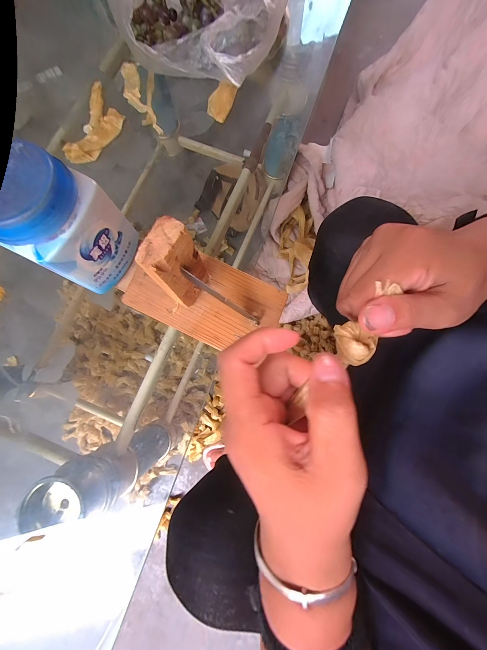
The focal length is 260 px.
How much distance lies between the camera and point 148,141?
0.353m

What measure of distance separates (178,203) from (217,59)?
2.001 ft

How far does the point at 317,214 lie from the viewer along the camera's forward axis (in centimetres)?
69.8

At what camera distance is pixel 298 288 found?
27.33 inches

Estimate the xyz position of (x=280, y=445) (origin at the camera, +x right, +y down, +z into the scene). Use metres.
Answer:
(0.018, 0.059, 0.127)

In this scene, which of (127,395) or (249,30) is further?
(127,395)

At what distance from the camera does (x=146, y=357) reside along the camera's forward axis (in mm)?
668

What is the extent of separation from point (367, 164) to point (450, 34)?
1.383ft

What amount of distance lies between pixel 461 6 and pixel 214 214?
81.7 cm

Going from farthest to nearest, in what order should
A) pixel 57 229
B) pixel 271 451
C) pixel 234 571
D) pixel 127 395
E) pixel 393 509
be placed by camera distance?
1. pixel 127 395
2. pixel 234 571
3. pixel 57 229
4. pixel 393 509
5. pixel 271 451

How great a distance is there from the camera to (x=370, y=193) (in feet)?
2.235

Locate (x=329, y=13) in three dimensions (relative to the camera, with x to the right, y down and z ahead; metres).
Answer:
(0.151, -0.547, 0.452)

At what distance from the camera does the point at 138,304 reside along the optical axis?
0.898 feet

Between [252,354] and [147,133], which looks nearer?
[252,354]

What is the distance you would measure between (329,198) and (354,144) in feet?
0.497

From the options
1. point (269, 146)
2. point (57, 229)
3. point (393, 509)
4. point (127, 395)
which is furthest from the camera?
point (127, 395)

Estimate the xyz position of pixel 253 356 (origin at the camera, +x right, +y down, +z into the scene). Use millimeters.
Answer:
(5, 17, 141)

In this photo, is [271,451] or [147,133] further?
[147,133]

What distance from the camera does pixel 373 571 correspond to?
0.521ft

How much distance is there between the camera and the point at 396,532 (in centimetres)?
15.6

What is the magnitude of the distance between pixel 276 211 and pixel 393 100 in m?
0.413

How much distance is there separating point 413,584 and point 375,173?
2.677 feet

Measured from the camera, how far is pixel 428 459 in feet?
0.546
